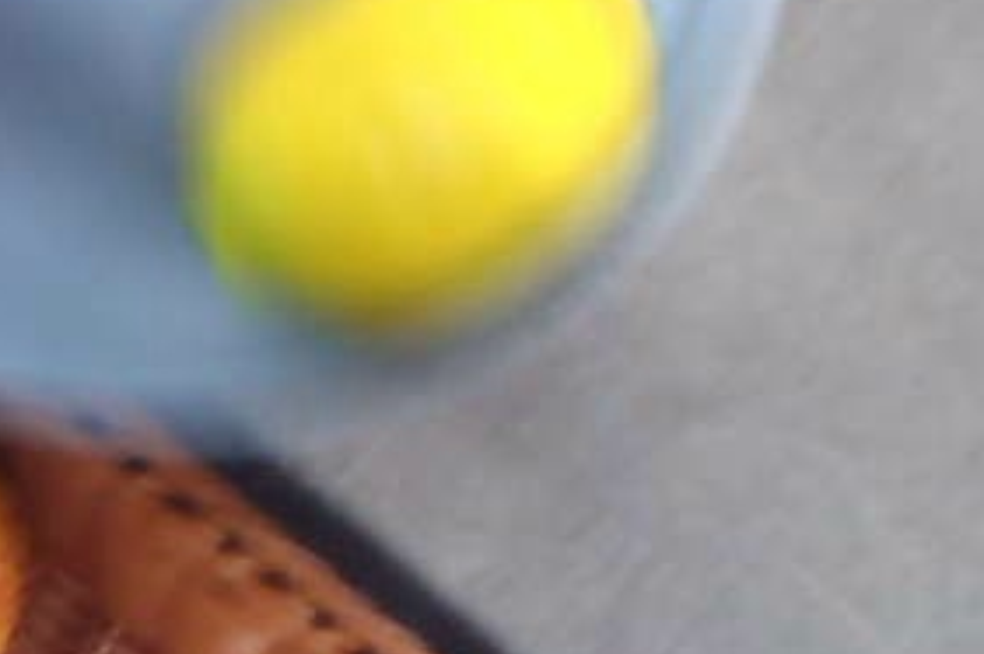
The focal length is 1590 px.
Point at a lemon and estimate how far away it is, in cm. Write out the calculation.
Position in the image: (421, 103)
Edge pixels: (190, 125), (649, 125)
Apparent size = 649 − 190 = 459 px
True size ≈ 7.1 cm
Depth = focal length × true size / apparent size = 1590 × 7.1 / 459 = 24.6 cm
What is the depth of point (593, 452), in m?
0.353
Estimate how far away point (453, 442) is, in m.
0.353
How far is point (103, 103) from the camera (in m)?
0.266
